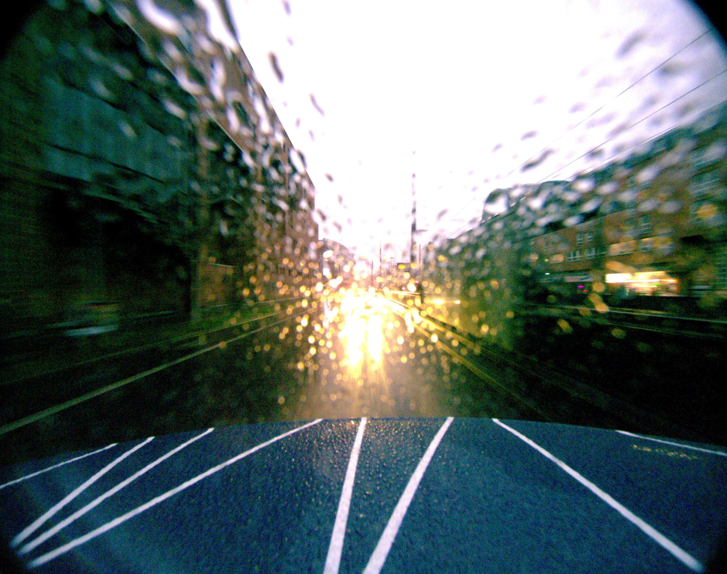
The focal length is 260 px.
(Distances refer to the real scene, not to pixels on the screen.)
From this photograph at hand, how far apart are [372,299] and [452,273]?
10519 mm

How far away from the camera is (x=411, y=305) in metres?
13.9

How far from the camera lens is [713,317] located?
980 centimetres

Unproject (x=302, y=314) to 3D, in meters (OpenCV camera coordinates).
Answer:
(-4.21, 1.67, 17.12)

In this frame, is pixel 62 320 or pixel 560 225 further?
pixel 62 320

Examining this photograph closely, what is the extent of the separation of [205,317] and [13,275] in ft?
23.6

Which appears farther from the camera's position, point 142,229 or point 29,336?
point 142,229

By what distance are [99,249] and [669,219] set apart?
49436mm

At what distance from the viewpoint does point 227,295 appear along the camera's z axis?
20.6 meters

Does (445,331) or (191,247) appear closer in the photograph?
(445,331)

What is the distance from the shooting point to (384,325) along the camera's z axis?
37.1 ft

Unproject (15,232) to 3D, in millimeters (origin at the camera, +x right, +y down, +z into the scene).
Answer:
(-10290, -1701, 7527)

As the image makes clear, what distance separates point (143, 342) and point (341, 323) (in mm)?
7241

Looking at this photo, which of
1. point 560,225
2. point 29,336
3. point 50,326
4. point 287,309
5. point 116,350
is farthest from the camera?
point 287,309

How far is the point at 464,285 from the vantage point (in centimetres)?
661

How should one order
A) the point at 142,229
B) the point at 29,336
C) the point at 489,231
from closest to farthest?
the point at 29,336, the point at 142,229, the point at 489,231

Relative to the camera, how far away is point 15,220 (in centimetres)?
752

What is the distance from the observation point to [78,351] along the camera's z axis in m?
6.85

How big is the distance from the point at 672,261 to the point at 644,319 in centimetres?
2965

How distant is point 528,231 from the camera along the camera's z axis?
18.2ft

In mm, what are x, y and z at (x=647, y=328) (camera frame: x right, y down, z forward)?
(11376, 1533, 10281)

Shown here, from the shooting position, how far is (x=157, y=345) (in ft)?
26.0

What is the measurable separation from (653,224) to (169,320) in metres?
48.5
